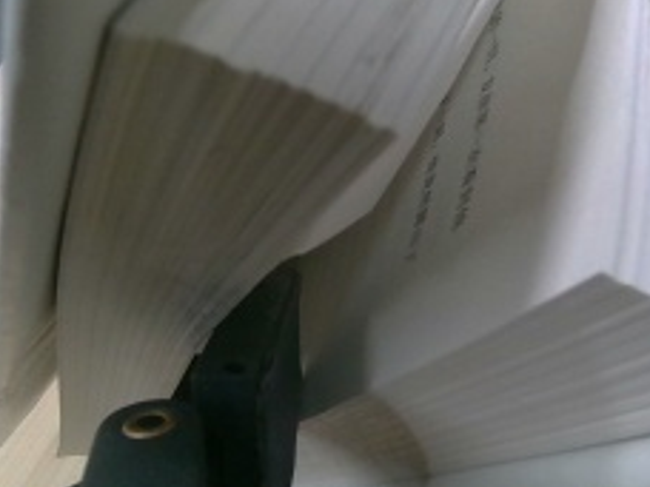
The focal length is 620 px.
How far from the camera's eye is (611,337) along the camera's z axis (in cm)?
5.3

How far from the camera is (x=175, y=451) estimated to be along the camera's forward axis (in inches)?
2.51

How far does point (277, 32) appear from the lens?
0.063 metres

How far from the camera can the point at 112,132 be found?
6.7 centimetres

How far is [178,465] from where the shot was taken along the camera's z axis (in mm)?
61

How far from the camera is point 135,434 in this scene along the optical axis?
2.64 inches

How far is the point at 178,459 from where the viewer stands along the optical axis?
0.204ft

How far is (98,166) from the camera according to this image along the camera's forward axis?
0.230 feet

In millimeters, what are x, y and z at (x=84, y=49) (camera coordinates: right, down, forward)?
(-23, -18, 61)

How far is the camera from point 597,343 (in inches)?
2.15
